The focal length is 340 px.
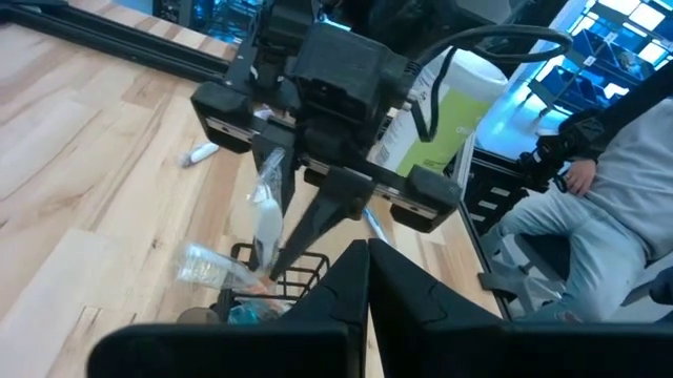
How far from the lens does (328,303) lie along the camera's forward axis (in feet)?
0.211

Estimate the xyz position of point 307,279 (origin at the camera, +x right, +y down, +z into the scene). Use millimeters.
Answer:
(-33, 94, 365)

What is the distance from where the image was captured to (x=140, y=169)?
385 millimetres

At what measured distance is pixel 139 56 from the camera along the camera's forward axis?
0.530 meters

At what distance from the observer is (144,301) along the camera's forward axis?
288 millimetres

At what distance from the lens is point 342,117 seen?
0.699ft

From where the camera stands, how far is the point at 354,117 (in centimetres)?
20.5

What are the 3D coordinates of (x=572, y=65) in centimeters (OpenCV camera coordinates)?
(267.3, -144.9, 384.9)

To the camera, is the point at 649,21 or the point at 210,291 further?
the point at 649,21

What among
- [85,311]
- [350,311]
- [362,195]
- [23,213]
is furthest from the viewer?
[23,213]

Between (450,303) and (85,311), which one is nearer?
(450,303)

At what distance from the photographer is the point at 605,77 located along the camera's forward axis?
3.743 meters

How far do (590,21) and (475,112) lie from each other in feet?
14.639

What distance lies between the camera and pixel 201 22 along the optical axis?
6.653 ft

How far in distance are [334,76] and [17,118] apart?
1.321 feet

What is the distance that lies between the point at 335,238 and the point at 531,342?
393 mm

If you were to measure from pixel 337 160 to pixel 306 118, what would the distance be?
3.4 centimetres
